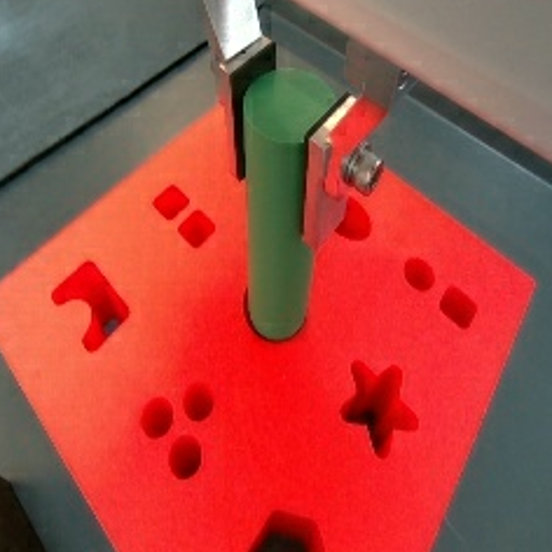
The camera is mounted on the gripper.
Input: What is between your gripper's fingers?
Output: A green cylinder
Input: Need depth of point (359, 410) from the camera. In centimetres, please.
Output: About 21.3 cm.
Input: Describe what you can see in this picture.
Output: A gripper holds a green cylinder upright at a round hole in a red board that has other cut-out shapes, including a star.
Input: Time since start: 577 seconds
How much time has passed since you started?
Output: 577 seconds have passed since the start.
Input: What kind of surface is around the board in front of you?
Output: A flat grey surface
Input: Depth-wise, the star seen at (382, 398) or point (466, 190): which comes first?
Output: The star seen at (382, 398).
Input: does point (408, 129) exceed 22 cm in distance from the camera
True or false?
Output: True.
